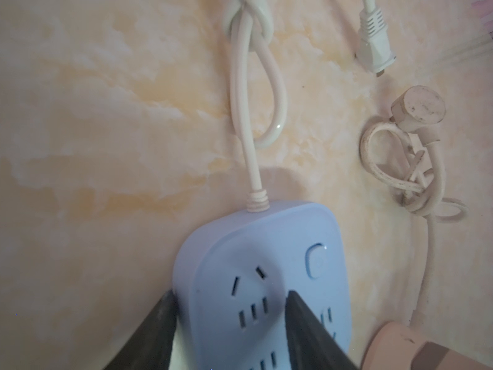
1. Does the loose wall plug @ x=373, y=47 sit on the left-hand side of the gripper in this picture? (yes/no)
No.
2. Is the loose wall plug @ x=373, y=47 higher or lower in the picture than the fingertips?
Higher.
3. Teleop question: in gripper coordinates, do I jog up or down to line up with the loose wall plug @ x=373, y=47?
Up.
